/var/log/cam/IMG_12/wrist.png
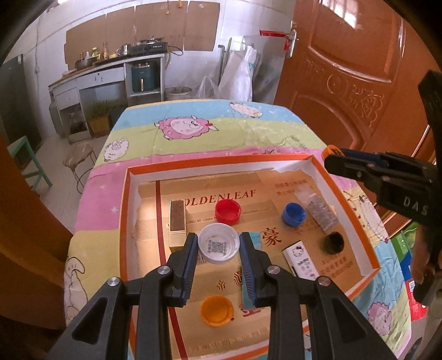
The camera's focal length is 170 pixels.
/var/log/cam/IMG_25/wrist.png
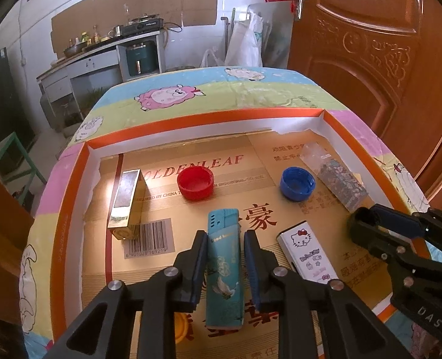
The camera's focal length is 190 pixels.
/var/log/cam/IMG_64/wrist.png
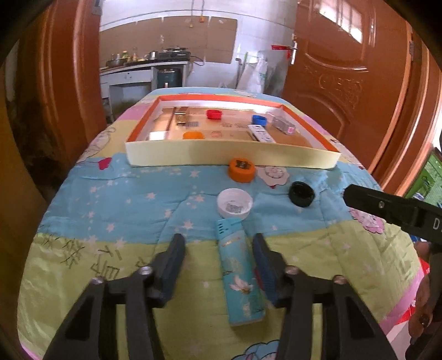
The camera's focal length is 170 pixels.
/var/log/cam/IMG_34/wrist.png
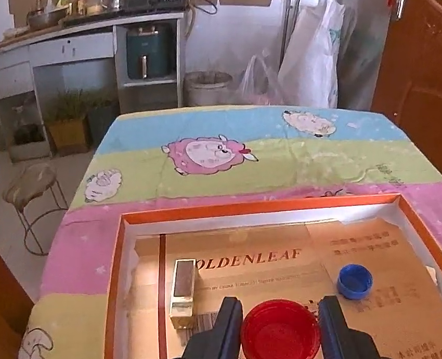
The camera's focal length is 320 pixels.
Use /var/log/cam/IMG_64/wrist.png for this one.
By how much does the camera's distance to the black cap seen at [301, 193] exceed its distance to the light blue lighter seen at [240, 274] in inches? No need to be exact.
3 inches.

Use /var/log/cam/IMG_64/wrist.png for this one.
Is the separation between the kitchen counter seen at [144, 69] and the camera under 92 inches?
Yes.

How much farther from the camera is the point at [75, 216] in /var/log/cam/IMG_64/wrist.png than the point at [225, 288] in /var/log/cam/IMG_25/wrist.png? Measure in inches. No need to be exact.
1 inch.

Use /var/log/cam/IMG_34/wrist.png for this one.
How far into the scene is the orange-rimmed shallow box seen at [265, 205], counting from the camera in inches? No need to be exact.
12 inches.

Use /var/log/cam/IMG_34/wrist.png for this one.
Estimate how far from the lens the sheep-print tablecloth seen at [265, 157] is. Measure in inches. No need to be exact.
18 inches.

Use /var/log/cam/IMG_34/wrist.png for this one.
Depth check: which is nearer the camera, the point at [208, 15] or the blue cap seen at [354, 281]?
The blue cap seen at [354, 281].

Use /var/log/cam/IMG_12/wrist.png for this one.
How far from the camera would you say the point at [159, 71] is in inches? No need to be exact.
46 inches.

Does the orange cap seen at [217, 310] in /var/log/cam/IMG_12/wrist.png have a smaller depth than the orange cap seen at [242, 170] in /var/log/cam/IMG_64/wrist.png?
Yes.

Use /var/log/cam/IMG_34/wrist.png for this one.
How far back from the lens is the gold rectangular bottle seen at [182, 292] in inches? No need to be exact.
9 inches.

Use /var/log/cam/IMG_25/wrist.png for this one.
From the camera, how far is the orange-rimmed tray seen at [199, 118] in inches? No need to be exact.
8 inches.

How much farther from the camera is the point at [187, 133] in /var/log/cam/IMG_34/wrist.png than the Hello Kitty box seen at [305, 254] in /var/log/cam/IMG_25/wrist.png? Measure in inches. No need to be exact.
16 inches.

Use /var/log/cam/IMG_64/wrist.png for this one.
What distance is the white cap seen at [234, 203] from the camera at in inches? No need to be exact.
6 inches.

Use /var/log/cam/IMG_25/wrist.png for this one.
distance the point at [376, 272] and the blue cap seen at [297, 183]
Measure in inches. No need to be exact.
4 inches.

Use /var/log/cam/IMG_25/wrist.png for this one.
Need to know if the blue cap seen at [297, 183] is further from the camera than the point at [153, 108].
No.

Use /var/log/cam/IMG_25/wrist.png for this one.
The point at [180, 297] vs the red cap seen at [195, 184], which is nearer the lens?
The point at [180, 297].

